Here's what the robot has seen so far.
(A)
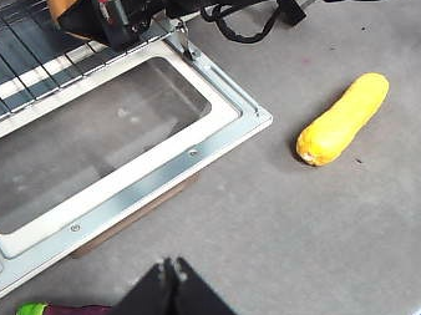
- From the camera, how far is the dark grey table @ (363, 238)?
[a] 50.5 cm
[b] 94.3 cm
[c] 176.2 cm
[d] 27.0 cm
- a
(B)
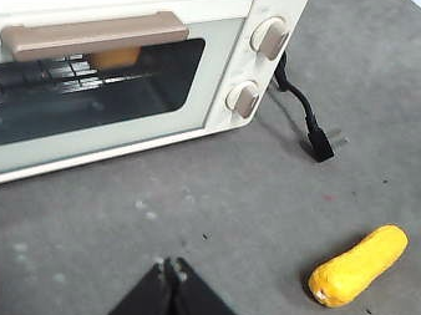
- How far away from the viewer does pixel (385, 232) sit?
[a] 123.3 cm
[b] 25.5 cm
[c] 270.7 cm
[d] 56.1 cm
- d
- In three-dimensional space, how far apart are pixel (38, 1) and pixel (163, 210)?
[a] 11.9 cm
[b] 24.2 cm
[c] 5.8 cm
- b
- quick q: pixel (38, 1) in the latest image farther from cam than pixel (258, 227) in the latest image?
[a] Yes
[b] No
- b
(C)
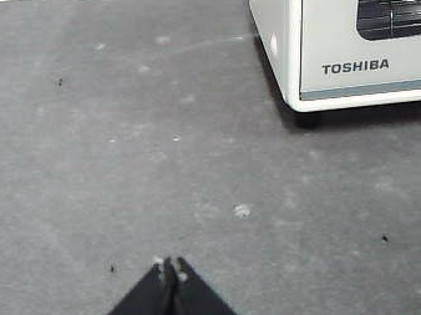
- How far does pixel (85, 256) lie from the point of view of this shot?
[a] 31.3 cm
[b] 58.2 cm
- a
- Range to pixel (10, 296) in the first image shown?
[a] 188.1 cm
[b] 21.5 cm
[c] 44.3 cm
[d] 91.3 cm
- c
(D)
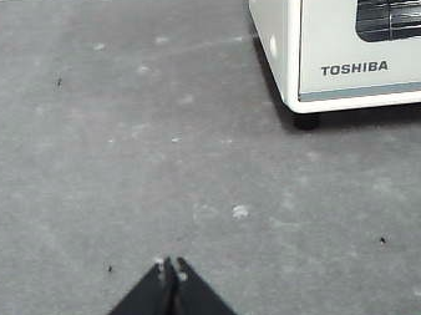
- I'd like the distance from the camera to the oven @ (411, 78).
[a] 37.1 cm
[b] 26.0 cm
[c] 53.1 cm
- a
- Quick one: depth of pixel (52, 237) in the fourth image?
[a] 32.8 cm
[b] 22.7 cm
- a
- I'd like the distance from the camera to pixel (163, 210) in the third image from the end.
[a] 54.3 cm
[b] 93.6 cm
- a
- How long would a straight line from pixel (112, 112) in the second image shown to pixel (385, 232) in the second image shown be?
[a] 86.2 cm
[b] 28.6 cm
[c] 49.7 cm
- b
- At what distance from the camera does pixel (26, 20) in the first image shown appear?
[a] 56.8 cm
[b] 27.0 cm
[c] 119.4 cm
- a
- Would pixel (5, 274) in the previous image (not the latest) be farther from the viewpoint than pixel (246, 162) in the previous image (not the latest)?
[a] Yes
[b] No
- b
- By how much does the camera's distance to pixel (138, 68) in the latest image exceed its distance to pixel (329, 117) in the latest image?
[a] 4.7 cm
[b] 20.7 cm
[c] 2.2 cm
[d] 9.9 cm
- d
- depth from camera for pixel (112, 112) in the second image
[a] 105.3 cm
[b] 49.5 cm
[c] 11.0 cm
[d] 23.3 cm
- b
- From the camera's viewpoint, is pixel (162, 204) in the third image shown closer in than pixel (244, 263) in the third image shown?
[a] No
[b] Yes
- a
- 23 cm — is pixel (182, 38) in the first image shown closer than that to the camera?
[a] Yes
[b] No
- b
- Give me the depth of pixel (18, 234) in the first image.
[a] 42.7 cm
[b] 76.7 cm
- a
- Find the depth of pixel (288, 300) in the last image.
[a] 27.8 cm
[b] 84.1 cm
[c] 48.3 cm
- a
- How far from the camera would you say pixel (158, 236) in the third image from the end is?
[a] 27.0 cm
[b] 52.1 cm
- b
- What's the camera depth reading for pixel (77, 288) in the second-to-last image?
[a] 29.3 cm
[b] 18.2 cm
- a
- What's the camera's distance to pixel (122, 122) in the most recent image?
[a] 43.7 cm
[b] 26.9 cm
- a
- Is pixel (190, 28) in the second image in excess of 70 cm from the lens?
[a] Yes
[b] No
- b
